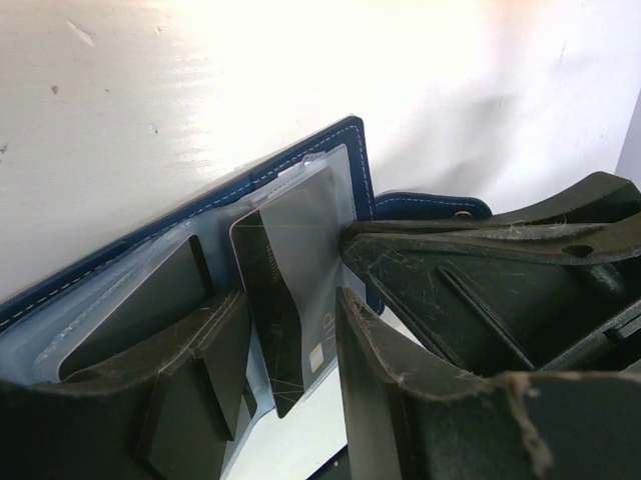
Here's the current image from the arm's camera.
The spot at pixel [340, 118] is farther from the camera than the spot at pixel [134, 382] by 102 mm.
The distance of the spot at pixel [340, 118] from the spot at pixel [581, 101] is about 307 mm.
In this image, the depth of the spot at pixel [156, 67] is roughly 109 mm.
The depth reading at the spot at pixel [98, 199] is 108 mm.
